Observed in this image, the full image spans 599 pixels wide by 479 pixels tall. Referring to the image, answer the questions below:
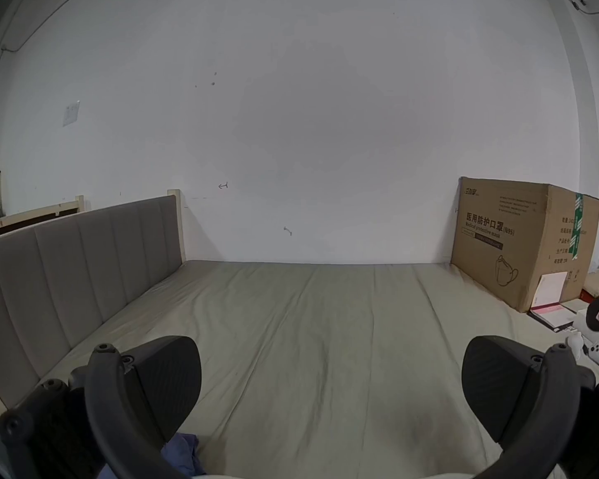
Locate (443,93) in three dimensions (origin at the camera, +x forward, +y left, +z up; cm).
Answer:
(91.9, -73.6, 77.8)

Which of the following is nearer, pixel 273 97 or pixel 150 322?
pixel 150 322

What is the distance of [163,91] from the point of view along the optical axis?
102.1 cm

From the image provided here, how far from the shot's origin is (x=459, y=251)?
108.2cm

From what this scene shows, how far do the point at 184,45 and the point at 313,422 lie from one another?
1700mm

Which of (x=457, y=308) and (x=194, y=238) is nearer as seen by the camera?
(x=457, y=308)

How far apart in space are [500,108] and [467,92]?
0.26m

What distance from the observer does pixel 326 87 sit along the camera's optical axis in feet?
3.22

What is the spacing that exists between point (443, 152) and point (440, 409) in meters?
1.16

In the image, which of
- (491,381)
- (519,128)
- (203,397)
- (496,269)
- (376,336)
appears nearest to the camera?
(491,381)

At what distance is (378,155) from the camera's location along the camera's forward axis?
3.468ft

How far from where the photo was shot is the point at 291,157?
1089mm

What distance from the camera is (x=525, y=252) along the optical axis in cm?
59.9

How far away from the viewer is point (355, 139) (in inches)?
41.16

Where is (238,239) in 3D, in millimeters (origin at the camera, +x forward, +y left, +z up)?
(1209, 320, -3)

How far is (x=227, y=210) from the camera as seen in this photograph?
1.17 m

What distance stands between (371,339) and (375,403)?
22.0 cm

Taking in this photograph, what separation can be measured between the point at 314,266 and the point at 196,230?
663 millimetres

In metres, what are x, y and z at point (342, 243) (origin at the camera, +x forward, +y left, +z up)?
(1.182, -0.216, -0.023)

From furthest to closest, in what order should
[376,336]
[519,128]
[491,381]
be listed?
[519,128] > [376,336] > [491,381]

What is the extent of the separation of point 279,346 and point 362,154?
0.91 metres

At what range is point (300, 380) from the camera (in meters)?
0.47

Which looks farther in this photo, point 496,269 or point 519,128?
point 519,128
